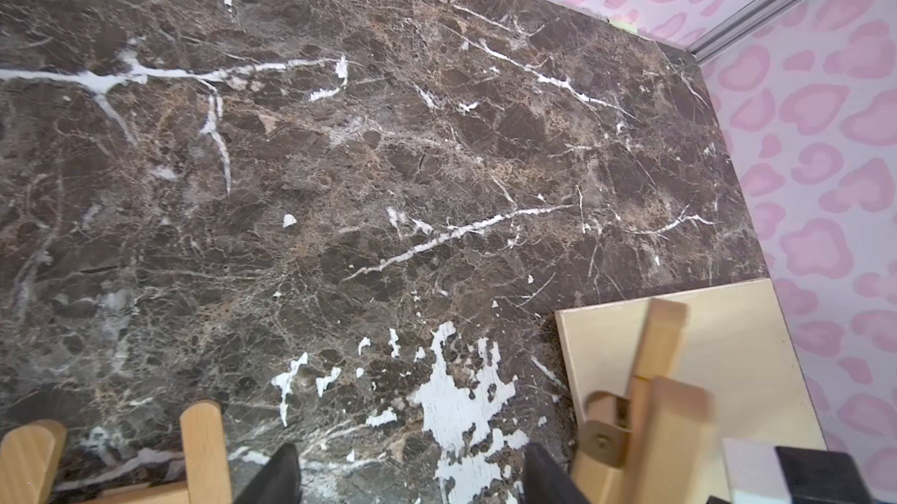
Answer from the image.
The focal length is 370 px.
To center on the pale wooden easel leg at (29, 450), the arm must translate left.
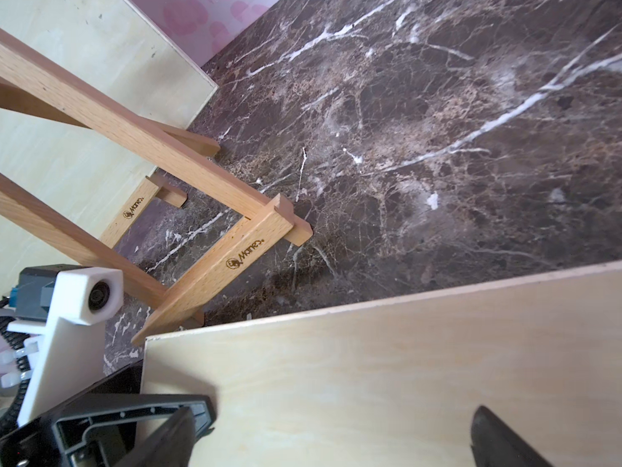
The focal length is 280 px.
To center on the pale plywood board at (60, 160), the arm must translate left.
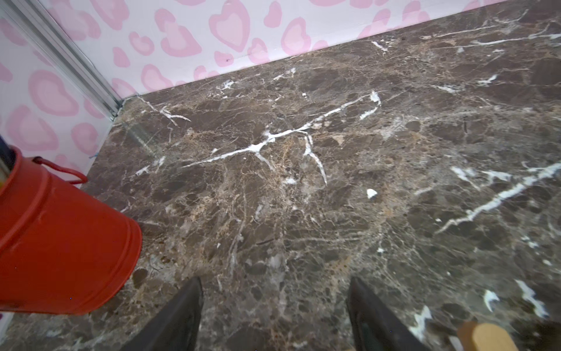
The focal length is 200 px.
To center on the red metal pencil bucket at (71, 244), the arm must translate left.
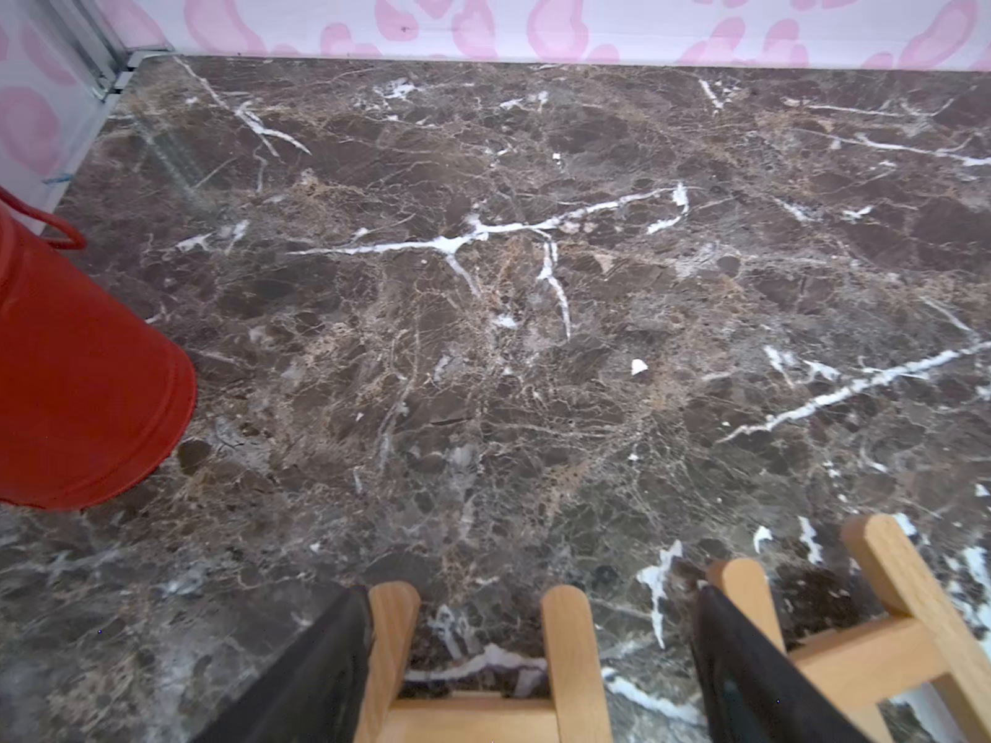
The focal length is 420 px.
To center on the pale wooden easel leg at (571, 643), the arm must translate right.
